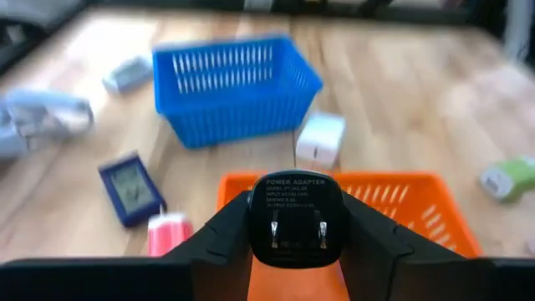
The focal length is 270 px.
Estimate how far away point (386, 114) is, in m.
0.322
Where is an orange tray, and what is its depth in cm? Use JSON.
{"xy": [418, 208], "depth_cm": 18.7}
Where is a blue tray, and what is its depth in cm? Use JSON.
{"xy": [230, 88], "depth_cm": 33.8}
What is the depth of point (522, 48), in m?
0.433
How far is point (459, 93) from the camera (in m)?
0.361
